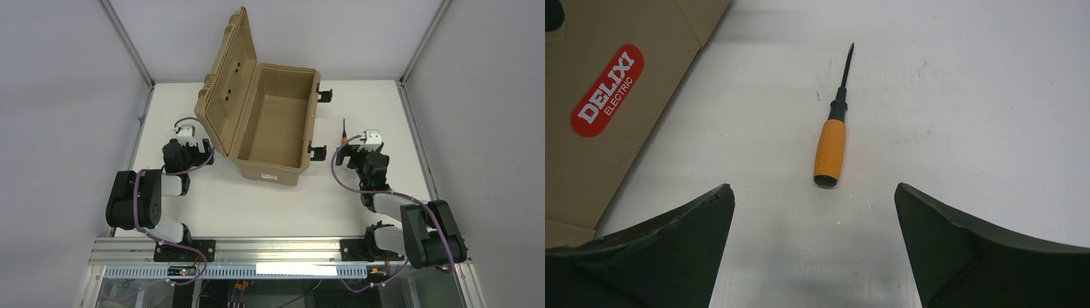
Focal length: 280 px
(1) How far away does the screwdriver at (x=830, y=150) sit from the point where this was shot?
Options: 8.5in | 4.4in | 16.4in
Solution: 8.5in
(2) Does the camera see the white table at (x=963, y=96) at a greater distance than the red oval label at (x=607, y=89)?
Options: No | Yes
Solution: Yes
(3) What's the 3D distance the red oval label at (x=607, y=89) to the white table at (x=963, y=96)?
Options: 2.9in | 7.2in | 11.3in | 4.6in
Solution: 11.3in
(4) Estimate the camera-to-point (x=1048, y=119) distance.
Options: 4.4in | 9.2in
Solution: 9.2in
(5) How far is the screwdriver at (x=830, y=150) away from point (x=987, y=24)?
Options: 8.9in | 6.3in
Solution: 8.9in
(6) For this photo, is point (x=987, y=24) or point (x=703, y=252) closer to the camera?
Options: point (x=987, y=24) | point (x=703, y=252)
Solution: point (x=703, y=252)
